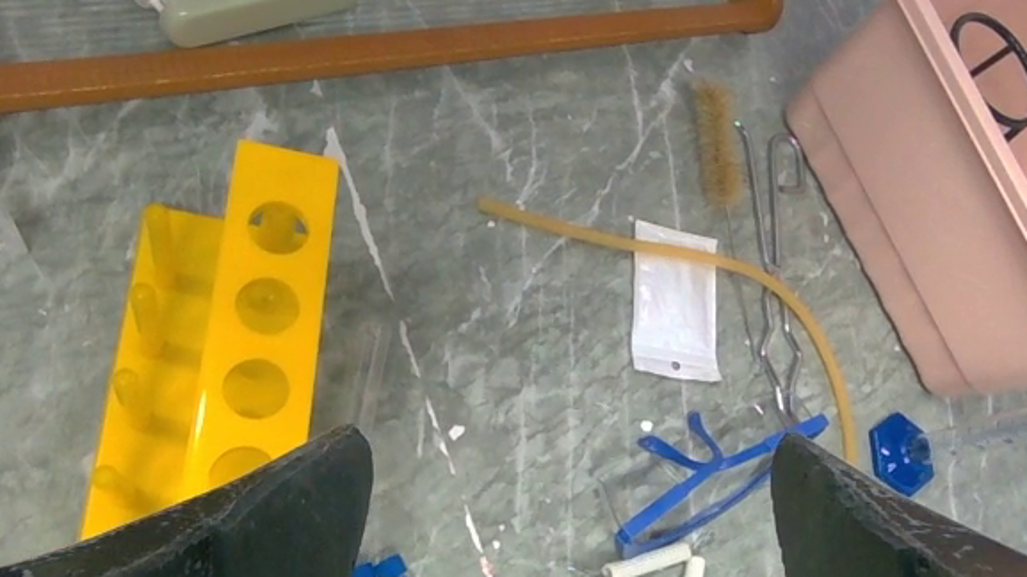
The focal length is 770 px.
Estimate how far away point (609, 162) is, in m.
0.487
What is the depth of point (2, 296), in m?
0.323
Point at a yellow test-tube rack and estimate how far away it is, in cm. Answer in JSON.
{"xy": [216, 355], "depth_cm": 27.0}
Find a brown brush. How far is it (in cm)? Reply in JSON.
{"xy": [714, 97], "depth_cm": 51.8}
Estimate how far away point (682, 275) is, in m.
0.484
